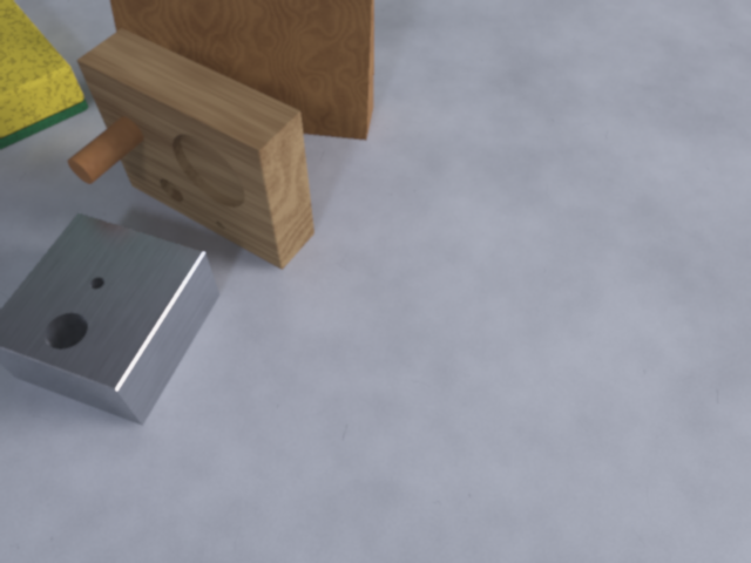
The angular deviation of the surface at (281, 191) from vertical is 0°.
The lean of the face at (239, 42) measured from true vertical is 16°.
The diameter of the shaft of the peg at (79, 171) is 0.013m.
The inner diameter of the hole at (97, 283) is 0.006m.
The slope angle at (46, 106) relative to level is 90°.
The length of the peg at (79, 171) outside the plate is 0.031m.
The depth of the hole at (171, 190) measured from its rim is 0.005m.
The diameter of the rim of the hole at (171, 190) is 0.015m.
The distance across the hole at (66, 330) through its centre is 0.016m.
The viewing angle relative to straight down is 34°.
